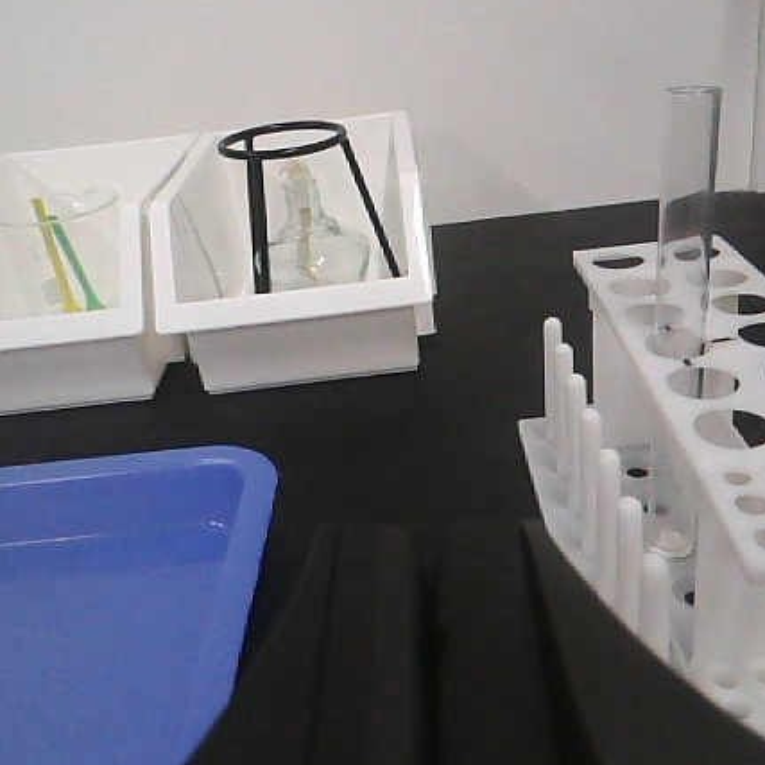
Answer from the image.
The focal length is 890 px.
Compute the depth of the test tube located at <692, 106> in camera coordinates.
About 27.9 centimeters.

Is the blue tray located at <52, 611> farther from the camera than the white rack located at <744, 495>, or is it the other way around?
The blue tray, I'd say.

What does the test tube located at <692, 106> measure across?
Best guess: 1.6 centimeters.

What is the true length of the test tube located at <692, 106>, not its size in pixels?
It's about 9.2 centimeters long.

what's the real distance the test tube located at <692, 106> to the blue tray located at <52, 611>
About 31.6 centimeters, straight-line.

